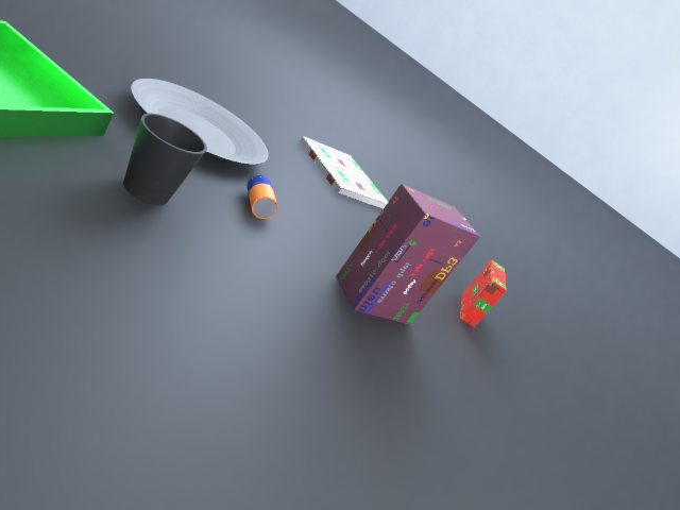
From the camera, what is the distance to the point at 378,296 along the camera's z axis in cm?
70.8

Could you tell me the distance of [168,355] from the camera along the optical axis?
47.1cm

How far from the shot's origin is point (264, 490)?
41.7cm

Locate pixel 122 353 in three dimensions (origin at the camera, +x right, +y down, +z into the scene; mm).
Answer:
(-164, 74, 446)

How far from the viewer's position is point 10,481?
1.060ft

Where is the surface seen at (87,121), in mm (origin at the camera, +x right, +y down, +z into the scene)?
(-287, -152, 670)

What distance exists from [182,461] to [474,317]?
1.842 ft

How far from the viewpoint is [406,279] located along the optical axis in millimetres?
707

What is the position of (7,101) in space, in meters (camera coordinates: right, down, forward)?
(-0.362, -0.167, 0.641)

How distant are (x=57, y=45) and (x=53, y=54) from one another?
0.05 meters

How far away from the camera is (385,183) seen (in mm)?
1240

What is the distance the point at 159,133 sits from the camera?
65.7 cm

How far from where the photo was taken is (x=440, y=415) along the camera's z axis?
62.8 centimetres

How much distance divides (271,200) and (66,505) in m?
0.48

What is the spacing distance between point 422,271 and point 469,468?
228 mm

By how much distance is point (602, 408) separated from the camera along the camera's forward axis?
0.91 metres
